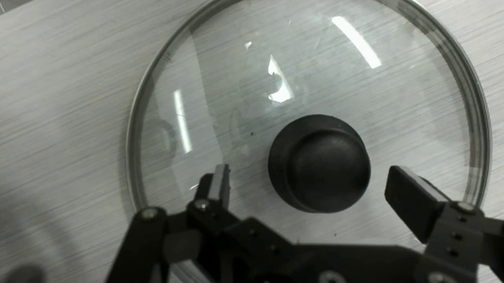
Q: How much is the width of the dark knob? In cm, please. Leave out the unit.
A: 6.4
Q: From this vantage point, how far off is the lid? In cm, please. Leave out the unit.
A: 21.2
